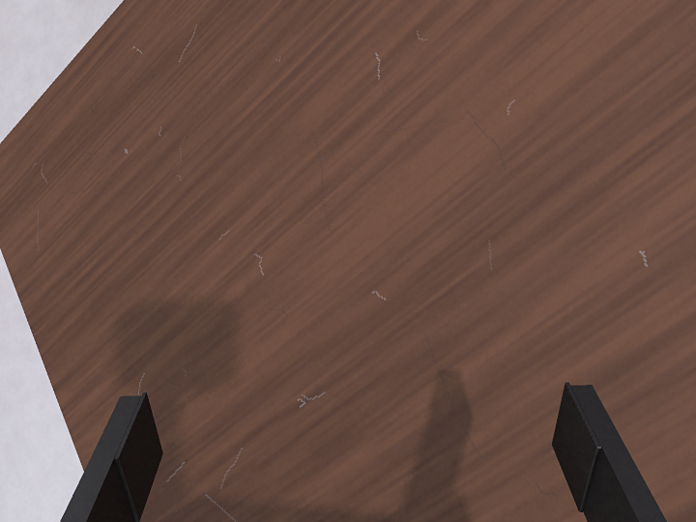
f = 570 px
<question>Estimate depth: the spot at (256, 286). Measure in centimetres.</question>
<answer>About 23.5 centimetres.</answer>
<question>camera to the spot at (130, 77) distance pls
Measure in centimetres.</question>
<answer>Roughly 28.4 centimetres.</answer>
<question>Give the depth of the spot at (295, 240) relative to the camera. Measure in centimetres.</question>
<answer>It's about 23.0 centimetres away.</answer>
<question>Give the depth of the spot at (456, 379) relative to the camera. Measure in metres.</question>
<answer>Close to 0.194 metres.</answer>
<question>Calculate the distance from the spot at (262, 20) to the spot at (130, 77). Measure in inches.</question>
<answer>approx 3.1 inches</answer>
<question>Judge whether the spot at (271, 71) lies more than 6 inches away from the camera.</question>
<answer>Yes.</answer>
